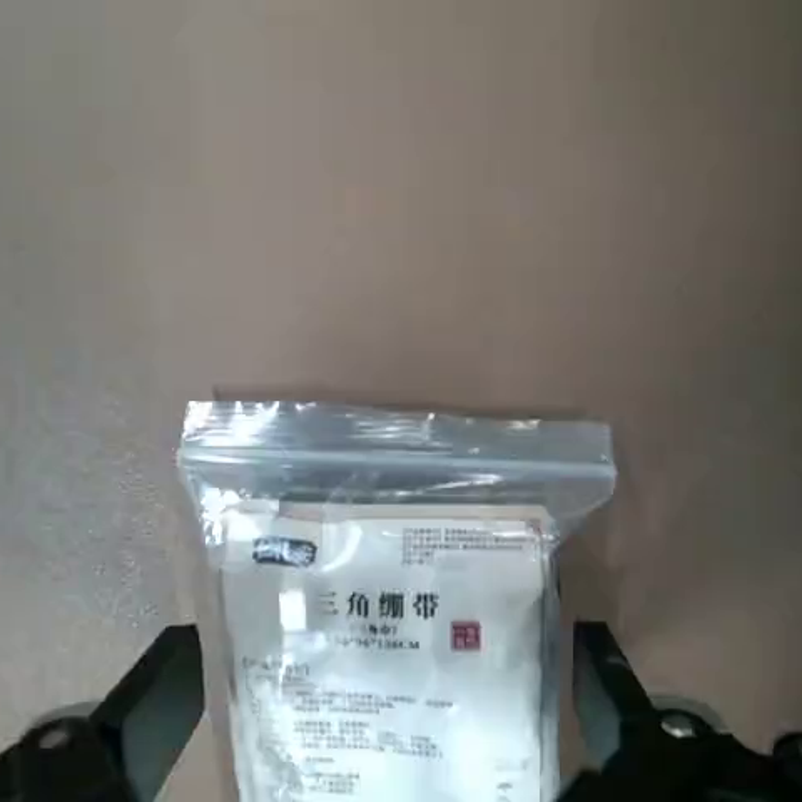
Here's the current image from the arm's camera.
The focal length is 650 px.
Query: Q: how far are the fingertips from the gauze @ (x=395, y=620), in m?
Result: 0.022 m
